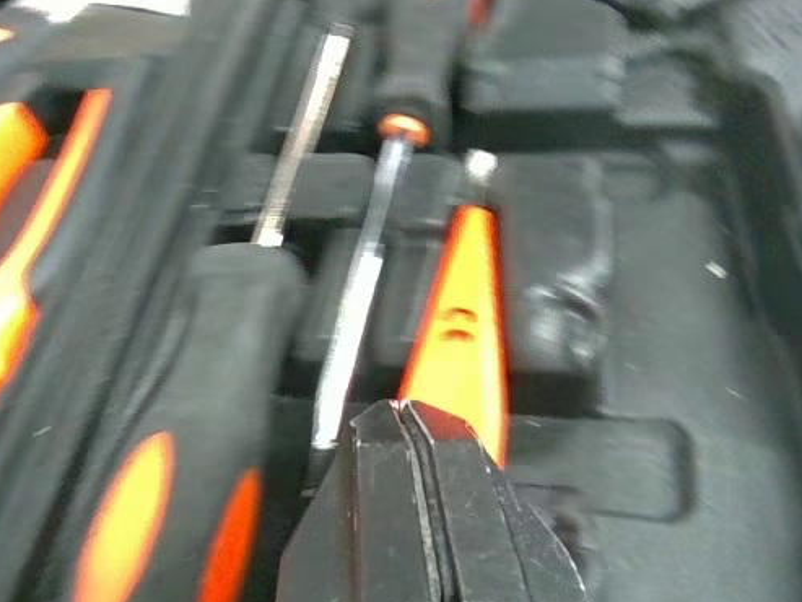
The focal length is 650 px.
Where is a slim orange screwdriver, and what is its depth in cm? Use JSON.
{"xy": [454, 370], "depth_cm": 10.9}
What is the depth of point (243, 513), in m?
0.10
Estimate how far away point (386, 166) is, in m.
0.13
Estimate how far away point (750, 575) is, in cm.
9.8
